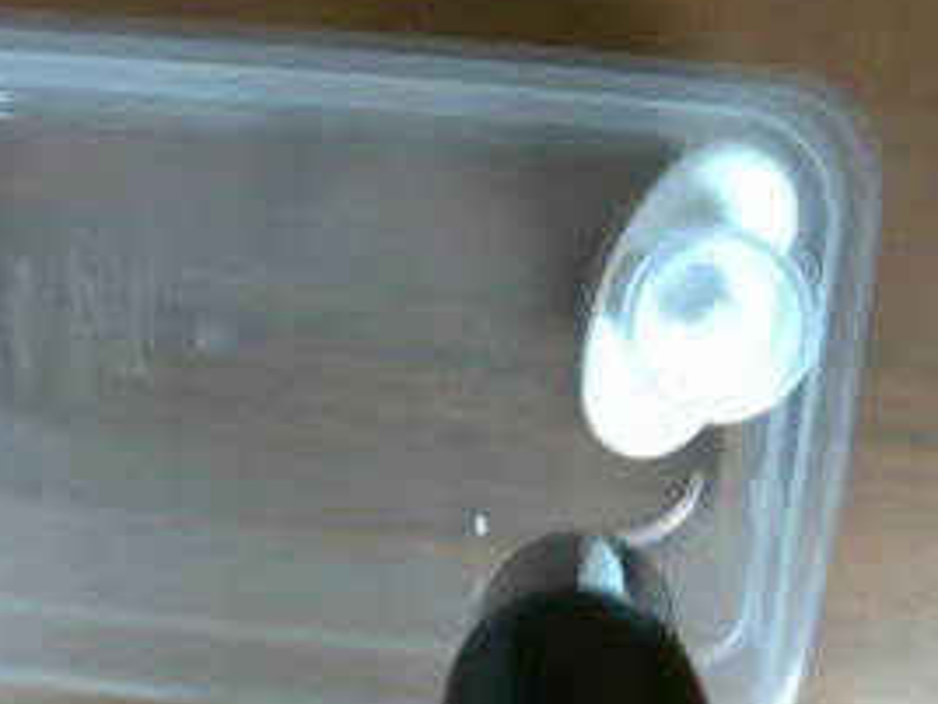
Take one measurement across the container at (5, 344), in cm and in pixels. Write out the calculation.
Physical span ≈ 19.4 cm
Opposite edges: (120, 690), (155, 36)
Span in the image = √((155 - 120)² + (690 - 36)²) = 655 px
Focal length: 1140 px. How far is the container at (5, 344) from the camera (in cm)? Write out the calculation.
Depth = focal length × physical span / span in the image = 1140 × 19.4 / 655 = 33.8 cm
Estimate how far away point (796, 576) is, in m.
0.329
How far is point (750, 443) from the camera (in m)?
0.320
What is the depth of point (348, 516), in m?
0.337
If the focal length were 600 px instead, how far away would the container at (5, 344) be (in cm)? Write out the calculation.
Depth = focal length × physical span / span in the image = 600 × 19.4 / 655 = 17.8 cm
